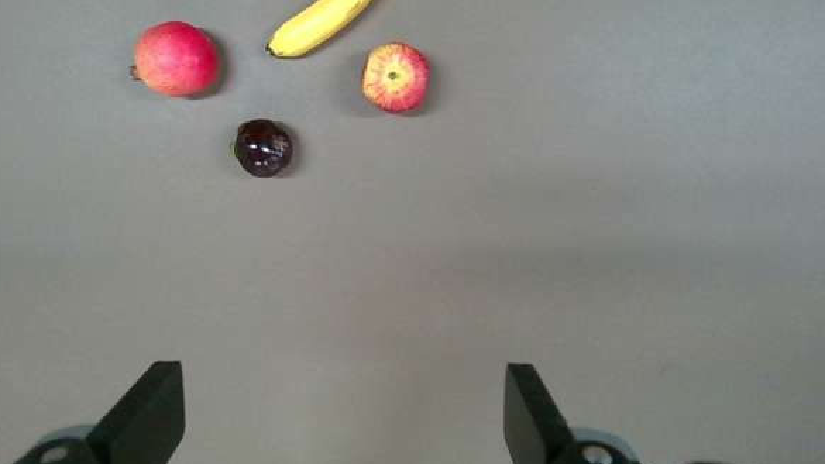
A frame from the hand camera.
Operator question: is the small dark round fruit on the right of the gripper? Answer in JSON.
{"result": false}
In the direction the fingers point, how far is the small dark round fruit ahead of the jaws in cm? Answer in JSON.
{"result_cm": 39.7}
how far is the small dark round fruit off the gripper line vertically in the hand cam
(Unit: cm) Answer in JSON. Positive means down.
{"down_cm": -6.6}
